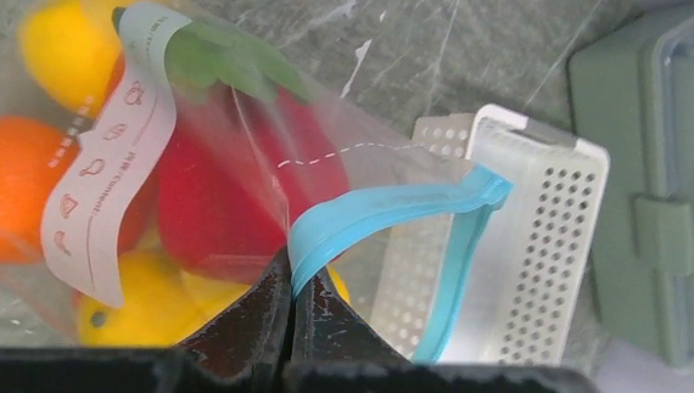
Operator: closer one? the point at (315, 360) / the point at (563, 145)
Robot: the point at (315, 360)
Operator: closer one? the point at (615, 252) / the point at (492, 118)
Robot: the point at (492, 118)
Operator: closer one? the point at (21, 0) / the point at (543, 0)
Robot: the point at (21, 0)
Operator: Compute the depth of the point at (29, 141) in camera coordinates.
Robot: about 24.7 cm
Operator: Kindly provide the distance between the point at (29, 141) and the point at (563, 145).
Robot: about 44.1 cm
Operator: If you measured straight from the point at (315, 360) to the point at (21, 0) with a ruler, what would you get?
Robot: about 33.6 cm
